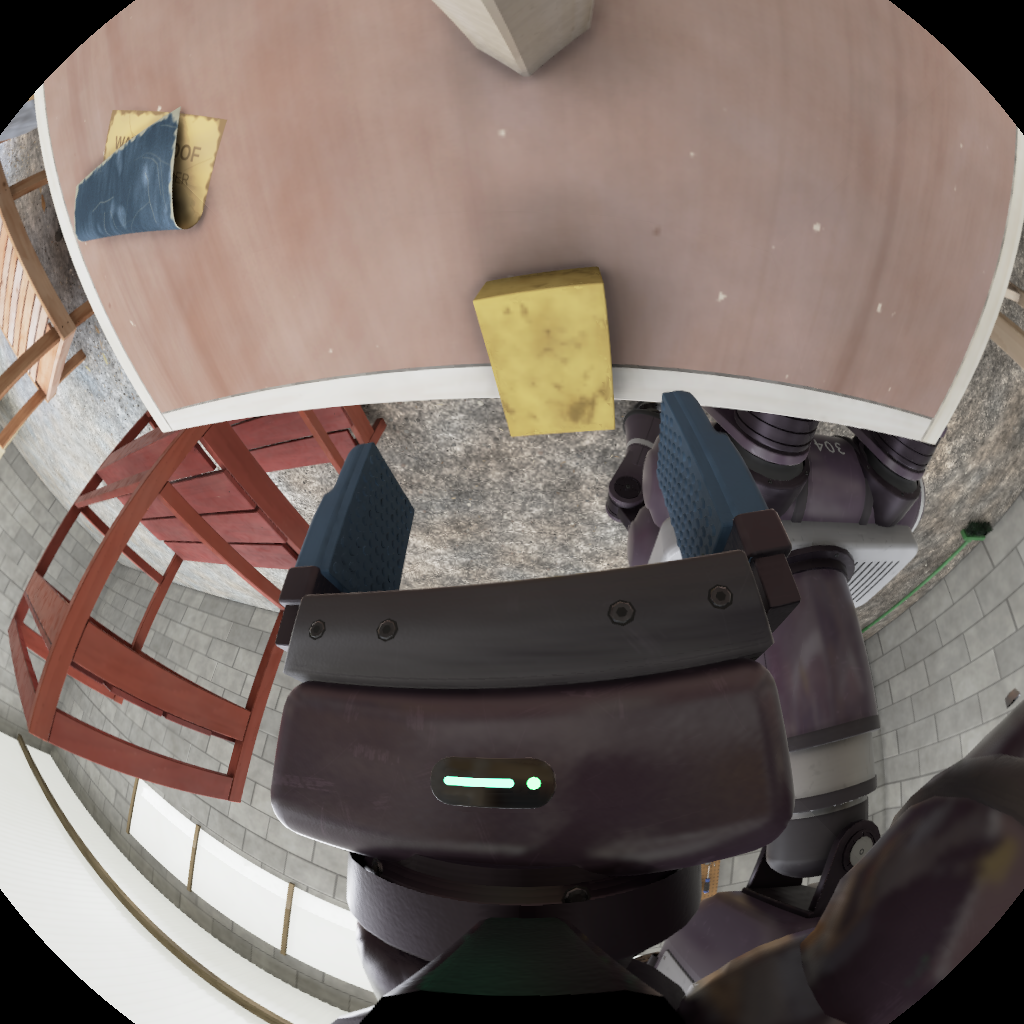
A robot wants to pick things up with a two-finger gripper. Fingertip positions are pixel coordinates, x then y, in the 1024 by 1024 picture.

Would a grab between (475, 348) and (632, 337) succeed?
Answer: Yes

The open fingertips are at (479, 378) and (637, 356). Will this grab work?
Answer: Yes

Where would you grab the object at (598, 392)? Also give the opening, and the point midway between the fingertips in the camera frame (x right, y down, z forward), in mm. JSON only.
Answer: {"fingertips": [[477, 355], [632, 340]], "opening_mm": 73, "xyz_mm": [19, -76, 163]}

